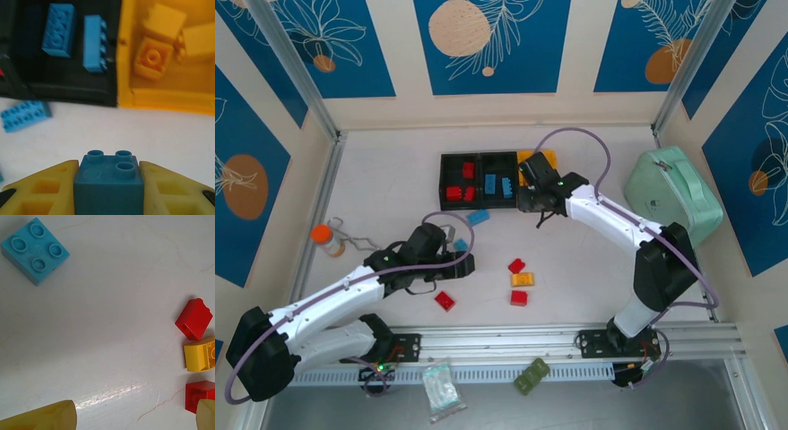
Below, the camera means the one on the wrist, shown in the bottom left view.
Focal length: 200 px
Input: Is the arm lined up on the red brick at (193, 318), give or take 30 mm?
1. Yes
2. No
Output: 2
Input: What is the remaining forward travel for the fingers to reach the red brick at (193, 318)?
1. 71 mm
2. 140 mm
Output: 2
